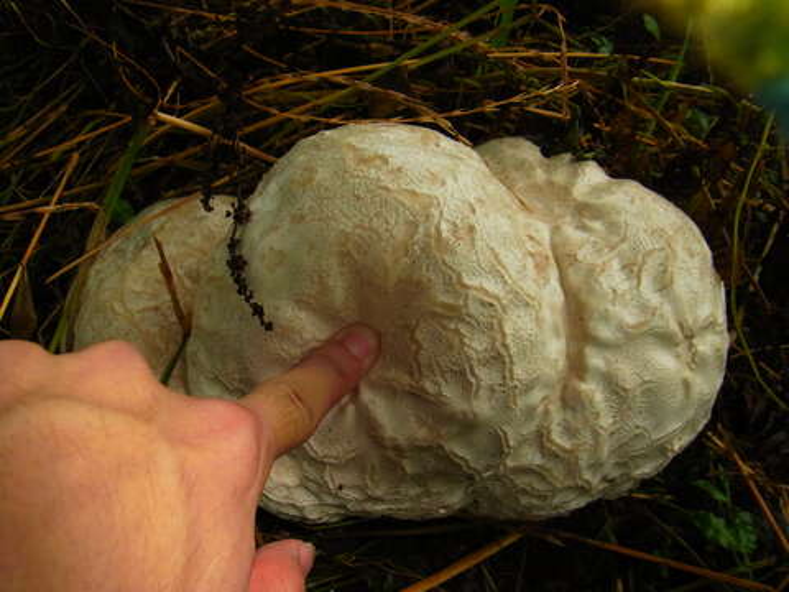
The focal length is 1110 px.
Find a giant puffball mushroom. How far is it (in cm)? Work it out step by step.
Position in the image: (467, 326)
Edge pixels: (196, 286), (724, 360)
Size in pixels = sqrt((724 - 196)^2 + (360 - 286)^2) = 533 px
True size: about 25.0 cm
Depth = focal length * true size / size in pixels = 1110 * 25.0 / 533 = 52.1 cm
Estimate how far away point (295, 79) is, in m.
0.671
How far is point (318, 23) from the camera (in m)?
0.691
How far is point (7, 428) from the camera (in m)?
0.339
